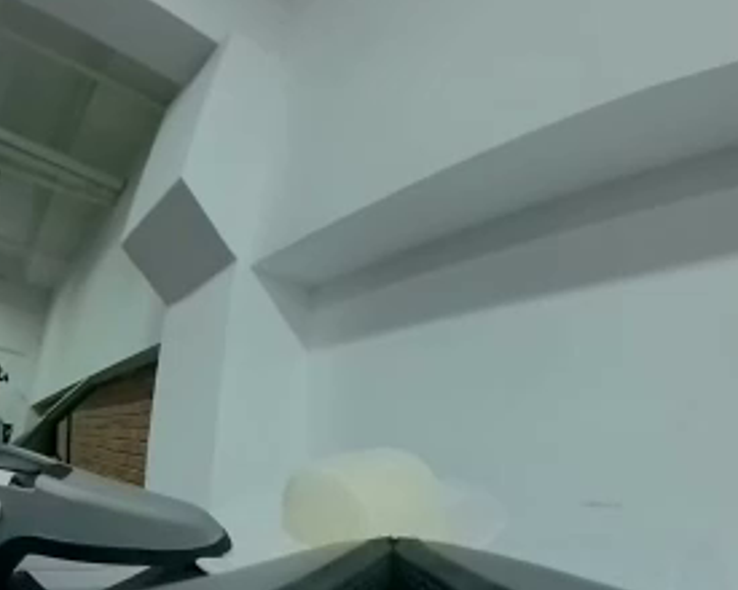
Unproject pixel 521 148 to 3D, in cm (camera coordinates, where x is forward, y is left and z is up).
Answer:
(49.7, -19.5, 19.3)

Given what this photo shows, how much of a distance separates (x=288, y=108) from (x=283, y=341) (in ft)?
1.896

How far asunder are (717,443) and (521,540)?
0.906 feet

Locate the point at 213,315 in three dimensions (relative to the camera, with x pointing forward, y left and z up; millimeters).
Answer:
(847, 333, -39)

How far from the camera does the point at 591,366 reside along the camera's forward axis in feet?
1.571

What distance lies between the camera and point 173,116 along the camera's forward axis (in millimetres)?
1101

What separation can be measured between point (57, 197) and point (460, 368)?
4.052m

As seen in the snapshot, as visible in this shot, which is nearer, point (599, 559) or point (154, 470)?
point (599, 559)

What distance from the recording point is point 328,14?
1.039m

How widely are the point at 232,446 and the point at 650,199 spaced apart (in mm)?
799

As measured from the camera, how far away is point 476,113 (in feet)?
1.772

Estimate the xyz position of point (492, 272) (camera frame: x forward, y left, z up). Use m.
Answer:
(0.633, -0.196, 0.039)

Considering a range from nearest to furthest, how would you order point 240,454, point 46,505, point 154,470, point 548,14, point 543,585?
point 543,585 < point 46,505 < point 548,14 < point 240,454 < point 154,470

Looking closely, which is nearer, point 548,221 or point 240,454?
point 548,221

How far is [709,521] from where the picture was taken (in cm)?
32.0

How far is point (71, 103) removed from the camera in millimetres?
2412

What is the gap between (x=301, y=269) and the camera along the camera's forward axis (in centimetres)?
86.2

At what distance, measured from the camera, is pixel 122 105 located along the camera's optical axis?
2.458 meters

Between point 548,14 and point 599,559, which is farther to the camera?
point 548,14

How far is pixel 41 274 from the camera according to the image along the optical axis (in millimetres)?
4307

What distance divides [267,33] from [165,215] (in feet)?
2.421

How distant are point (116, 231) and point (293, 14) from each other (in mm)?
1874

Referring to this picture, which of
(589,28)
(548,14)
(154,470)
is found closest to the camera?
(589,28)
